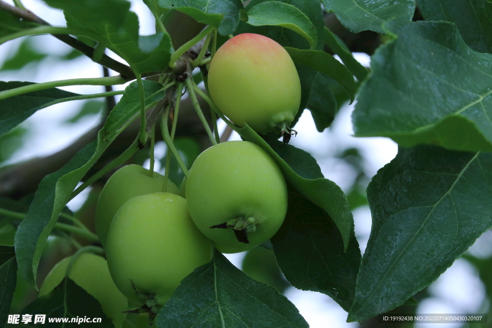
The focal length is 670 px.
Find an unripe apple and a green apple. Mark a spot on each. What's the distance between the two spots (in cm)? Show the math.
Unripe apple: pixel (154, 246), depth ≈ 24.3 cm
Green apple: pixel (255, 83), depth ≈ 25.2 cm
Gap across the image ≈ 7.1 cm
Depth gap = 25.2 − 24.3 = 0.9 cm
Distance = √(gap across the image² + depth gap²) = √(7.1² + 0.9²) = 7.2 cm
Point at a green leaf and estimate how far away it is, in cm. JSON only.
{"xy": [70, 177], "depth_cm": 24.8}
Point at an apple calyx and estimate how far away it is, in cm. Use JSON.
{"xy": [239, 227], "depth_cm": 23.4}
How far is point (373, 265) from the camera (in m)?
0.23
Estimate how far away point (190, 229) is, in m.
0.25
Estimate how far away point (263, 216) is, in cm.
23.9
